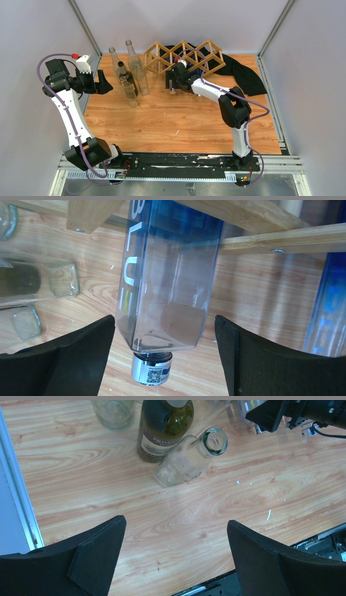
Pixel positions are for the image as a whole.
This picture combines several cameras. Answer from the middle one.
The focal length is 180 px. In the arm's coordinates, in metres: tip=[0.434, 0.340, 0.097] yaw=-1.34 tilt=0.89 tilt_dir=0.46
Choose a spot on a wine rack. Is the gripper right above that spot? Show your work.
Wine rack: at (244, 214)
Where the gripper would land: (164, 319)
Error right in the picture ~ 0.058 m
Error up in the picture ~ 0.062 m
Picture right, in the arm's axes = (cos(yaw), sin(yaw)) = (cos(-1.34), sin(-1.34)) = (0.229, -0.973)
Picture up, in the arm's axes = (-sin(yaw), cos(yaw)) = (0.973, 0.229)
Move = error right * picture right + error up * picture up = 0.058 * (0.229, -0.973) + 0.062 * (0.973, 0.229) = (0.074, -0.042) m
Goal = tip + move = (0.434, 0.340) + (0.074, -0.042) = (0.508, 0.298) m
Length of the move = sqrt(0.074**2 + (-0.042)**2) = 0.085 m
Lined up (within 0.02 m)? 0.085 >= 0.02, so no
